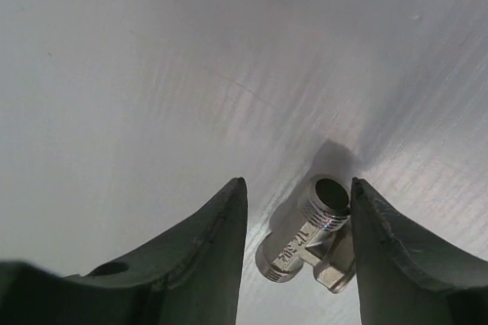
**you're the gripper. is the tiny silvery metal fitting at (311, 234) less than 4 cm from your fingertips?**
yes

